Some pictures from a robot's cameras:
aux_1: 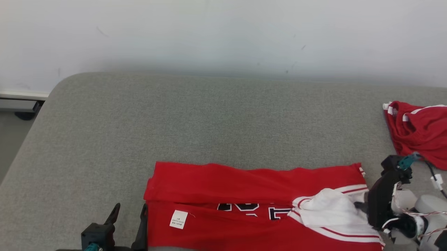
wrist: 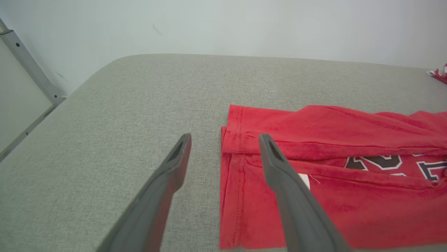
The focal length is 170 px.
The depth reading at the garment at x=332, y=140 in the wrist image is nineteen centimetres.
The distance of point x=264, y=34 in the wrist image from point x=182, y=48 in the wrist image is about twenty-seven centimetres.
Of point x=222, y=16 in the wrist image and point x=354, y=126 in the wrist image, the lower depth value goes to point x=354, y=126 in the wrist image.
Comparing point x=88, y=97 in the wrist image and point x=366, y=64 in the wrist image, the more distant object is point x=366, y=64 in the wrist image.
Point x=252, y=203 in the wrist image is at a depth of sixteen centimetres.
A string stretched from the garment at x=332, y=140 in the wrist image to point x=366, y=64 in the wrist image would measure thirty-five centimetres.
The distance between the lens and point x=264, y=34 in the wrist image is fifty-three centimetres.
